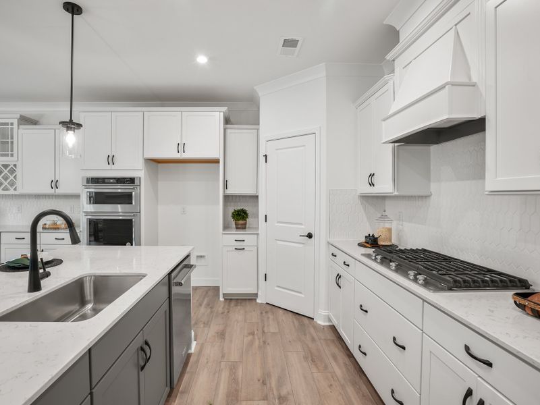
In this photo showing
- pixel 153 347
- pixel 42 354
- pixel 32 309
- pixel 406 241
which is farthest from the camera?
pixel 406 241

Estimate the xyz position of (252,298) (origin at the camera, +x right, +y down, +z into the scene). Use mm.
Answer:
(-248, 1297, 3762)

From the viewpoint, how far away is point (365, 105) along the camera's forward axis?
2.81 meters

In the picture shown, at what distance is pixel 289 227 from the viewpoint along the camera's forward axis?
131 inches

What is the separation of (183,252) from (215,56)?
2.04 meters

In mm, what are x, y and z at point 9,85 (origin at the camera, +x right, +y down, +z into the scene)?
(-3459, -1551, 3563)

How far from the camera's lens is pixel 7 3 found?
6.73 feet

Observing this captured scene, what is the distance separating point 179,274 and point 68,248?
1115mm

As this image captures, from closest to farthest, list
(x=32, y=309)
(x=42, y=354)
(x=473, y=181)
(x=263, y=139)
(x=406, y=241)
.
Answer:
(x=42, y=354) < (x=32, y=309) < (x=473, y=181) < (x=406, y=241) < (x=263, y=139)

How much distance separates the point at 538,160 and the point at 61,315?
7.59ft

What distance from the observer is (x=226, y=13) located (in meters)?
2.22

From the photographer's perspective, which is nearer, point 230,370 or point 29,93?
point 230,370

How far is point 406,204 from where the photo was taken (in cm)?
266

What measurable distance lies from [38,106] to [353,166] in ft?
15.7

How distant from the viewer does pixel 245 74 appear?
3.31 metres

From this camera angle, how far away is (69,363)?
0.77 metres

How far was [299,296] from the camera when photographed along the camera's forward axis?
3.27 meters

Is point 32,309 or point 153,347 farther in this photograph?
point 153,347

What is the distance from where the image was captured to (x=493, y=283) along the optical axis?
1.43m

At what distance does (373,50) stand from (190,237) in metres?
3.39

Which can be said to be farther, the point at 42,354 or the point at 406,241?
the point at 406,241

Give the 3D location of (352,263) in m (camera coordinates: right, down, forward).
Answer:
(0.69, 0.51, 2.39)

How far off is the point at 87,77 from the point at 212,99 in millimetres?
1602
